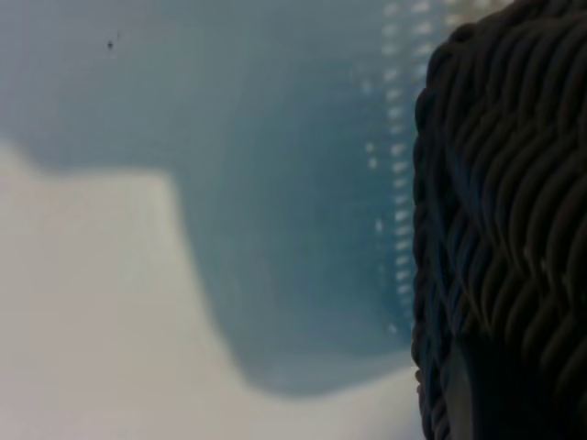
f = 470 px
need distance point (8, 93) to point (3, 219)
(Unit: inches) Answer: 1.6 in
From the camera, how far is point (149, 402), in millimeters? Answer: 197 mm
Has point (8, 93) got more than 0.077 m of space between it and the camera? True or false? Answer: True
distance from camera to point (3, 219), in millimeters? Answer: 150 mm
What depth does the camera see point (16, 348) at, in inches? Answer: 6.8 in
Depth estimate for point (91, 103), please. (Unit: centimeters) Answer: 14.0 cm
